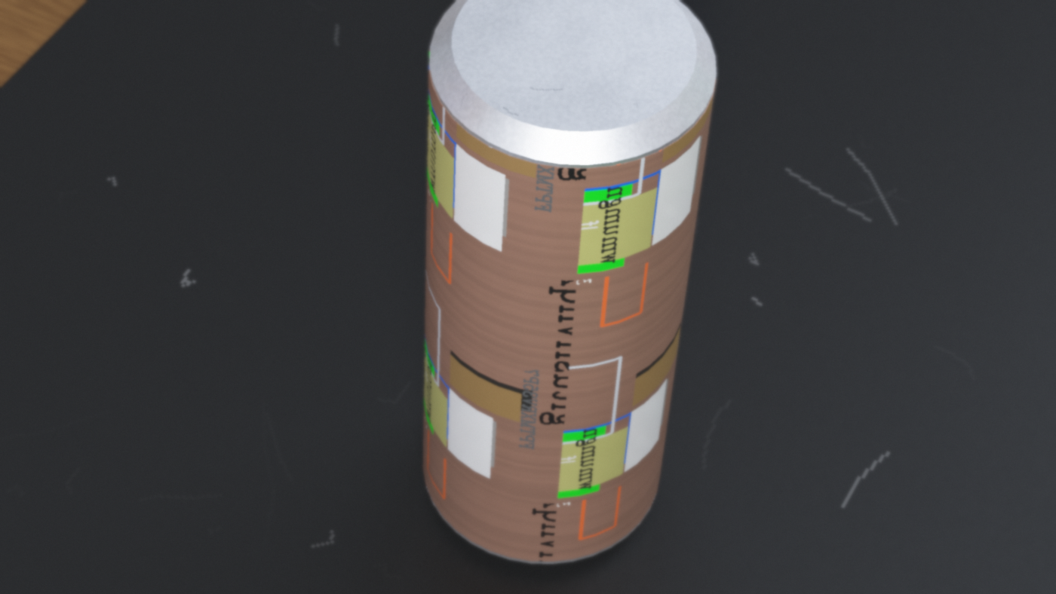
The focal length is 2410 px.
1. What depth would a depth sensor at the camera report for the can at pixel (x=557, y=263)? (Unit: inches)
17.6 in
2. Could you estimate how far point (x=744, y=471) is from the camera? (Unit: inches)
21.5 in
3. How far away from the viewer does point (x=858, y=26) sit? (Unit: inches)
25.3 in
4. Is distance camera to point (x=600, y=160) smaller than 31 in? Write 1 for yes and 0 for no.
1
